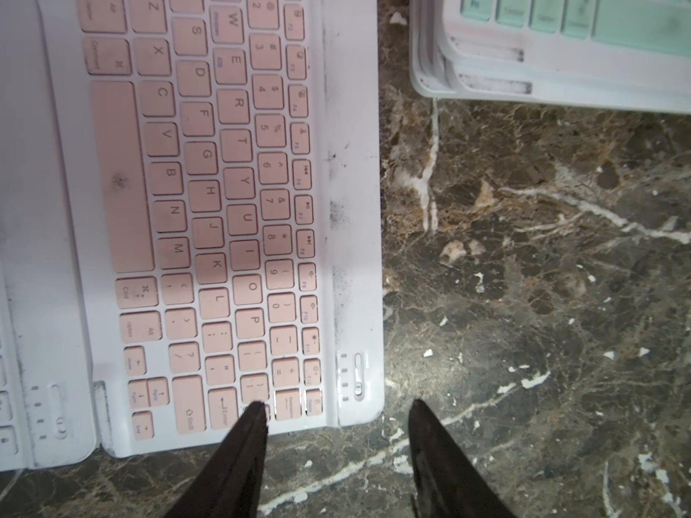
Which of the spot at (633,270) and the pink keypad at (204,202) is at the greater distance from the camera?
the spot at (633,270)

Check whether the distance from the camera to the spot at (338,326) is below 10 cm. Write 1 for yes and 0 for no.
0

What distance separates the spot at (510,431) from the camera?
20.1 cm

Hey, which is nearer the camera, the spot at (276,58) or the spot at (261,497)?
the spot at (276,58)

